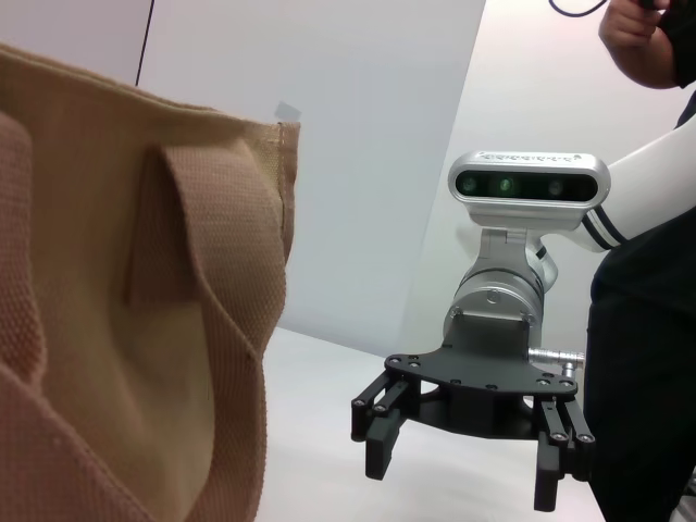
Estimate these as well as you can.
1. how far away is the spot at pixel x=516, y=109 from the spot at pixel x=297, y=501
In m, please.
Approx. 1.515 meters
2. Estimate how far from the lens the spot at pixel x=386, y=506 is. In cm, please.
Approx. 49.0 centimeters
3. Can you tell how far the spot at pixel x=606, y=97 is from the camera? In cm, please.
Approx. 176.6 centimeters
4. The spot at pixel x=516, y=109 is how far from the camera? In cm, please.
Approx. 177.3 centimeters
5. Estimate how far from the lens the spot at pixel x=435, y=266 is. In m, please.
Approx. 1.771 meters
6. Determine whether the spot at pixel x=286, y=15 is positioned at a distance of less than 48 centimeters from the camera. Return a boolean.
False
